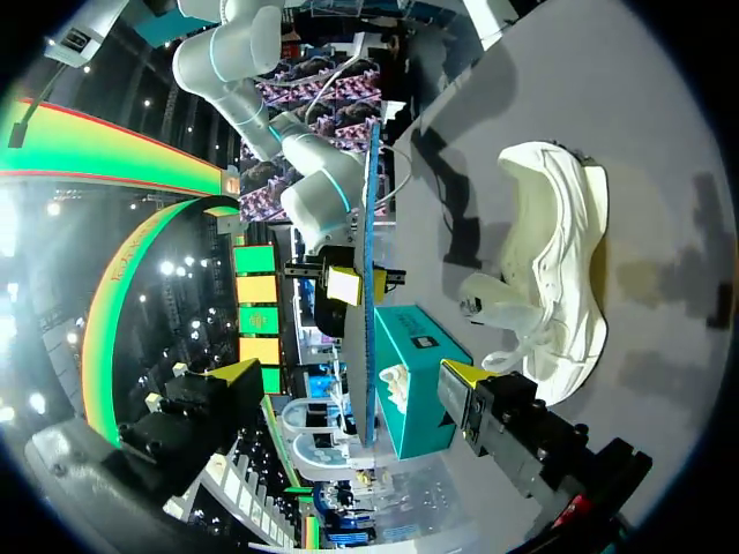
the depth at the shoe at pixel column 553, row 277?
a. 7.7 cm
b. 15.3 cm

b.

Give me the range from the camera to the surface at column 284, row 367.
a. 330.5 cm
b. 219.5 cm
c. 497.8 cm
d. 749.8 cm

d.

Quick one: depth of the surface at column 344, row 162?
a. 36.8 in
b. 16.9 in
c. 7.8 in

b.

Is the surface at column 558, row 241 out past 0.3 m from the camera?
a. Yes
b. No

b.

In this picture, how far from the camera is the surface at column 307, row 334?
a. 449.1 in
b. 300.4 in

b.

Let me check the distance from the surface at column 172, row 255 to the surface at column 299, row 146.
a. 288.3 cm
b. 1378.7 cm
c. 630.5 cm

c.

